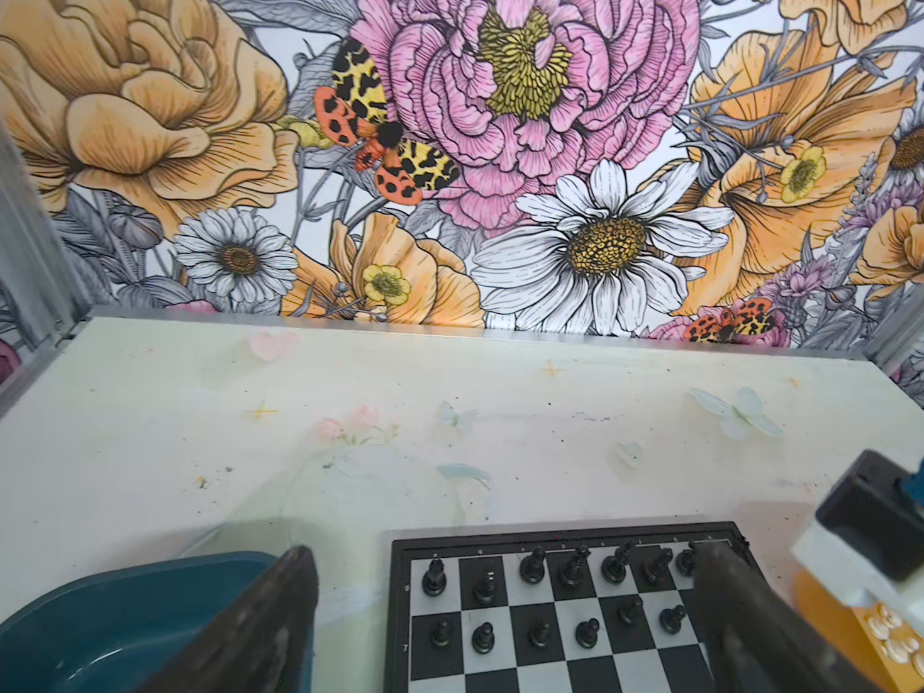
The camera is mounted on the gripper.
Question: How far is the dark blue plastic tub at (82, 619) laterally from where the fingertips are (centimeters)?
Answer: left by 24.9cm

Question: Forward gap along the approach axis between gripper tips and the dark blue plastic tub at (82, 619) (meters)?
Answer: 0.093m

